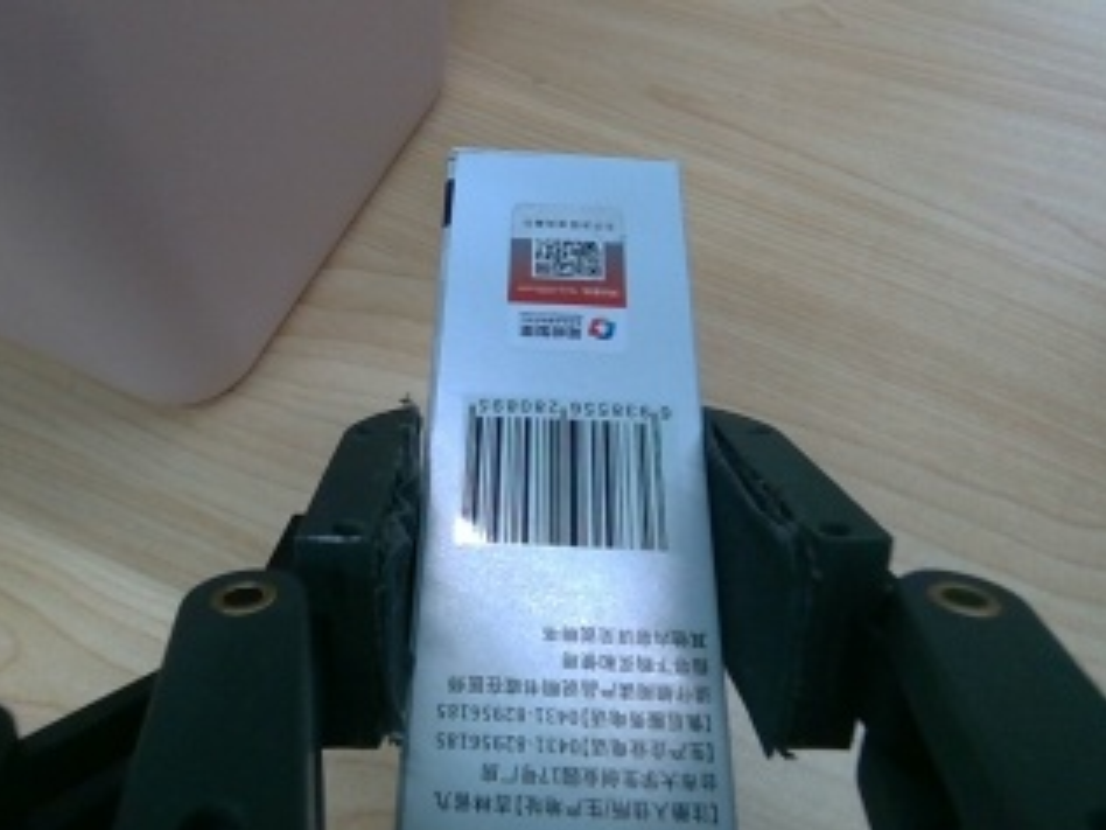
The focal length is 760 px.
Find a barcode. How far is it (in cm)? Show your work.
Position in the image: (565, 474)
Opposite edges: (468, 475), (663, 482)
Apparent size = √((663 - 468)² + (482 - 475)²) = 195 px
Real size ≈ 2.3 cm
Distance from the camera = focal length × real size / apparent size = 760 × 2.3 / 195 = 9.0 cm
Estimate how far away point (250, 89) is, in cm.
14.9
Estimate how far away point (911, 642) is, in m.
0.063
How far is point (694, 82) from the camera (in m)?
0.244
